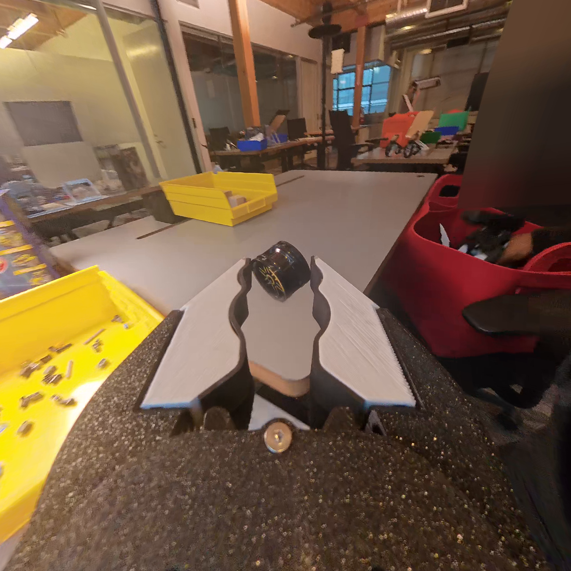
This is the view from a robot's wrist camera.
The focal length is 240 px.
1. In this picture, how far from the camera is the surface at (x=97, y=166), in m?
Approx. 1.592m.
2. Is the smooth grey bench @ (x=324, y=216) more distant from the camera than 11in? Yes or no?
Yes.
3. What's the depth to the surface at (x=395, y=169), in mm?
Approx. 2123mm.
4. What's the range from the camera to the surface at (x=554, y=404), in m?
Approx. 0.277m.
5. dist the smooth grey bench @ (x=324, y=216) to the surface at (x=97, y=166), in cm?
Approx. 174.0cm.
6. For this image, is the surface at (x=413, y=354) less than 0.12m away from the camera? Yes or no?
Yes.
